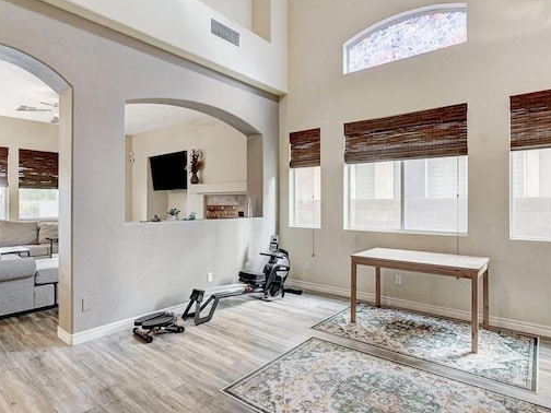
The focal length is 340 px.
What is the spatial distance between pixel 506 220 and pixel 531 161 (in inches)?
25.7

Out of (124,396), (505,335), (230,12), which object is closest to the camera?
(124,396)

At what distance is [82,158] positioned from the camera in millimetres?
3145

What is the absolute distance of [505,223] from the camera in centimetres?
372

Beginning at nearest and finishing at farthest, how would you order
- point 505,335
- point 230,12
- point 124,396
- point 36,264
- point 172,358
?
point 124,396, point 172,358, point 505,335, point 36,264, point 230,12

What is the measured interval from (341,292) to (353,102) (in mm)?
2692

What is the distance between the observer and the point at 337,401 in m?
2.35

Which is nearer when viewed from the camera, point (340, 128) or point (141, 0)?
point (141, 0)

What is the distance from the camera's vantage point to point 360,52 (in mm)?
4848

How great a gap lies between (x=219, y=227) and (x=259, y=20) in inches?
131

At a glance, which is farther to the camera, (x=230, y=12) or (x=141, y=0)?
(x=230, y=12)

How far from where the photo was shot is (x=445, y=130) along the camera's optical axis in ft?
13.4

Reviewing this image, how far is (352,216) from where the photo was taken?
4932 millimetres

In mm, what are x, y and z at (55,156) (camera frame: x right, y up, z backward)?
(-5299, 1196, -7862)

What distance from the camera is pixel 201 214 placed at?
25.2 ft

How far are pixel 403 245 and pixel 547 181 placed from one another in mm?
1575

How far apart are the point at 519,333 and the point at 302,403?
264 centimetres

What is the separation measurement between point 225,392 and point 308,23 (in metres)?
5.12

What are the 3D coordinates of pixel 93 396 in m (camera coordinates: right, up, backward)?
(-1.27, -1.31, -2.32)

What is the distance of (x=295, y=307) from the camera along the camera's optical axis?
440 centimetres

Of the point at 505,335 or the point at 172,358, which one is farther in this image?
the point at 505,335

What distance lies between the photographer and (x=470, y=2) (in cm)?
389

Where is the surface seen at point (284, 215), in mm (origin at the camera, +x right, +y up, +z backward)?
(140, -148, -5534)
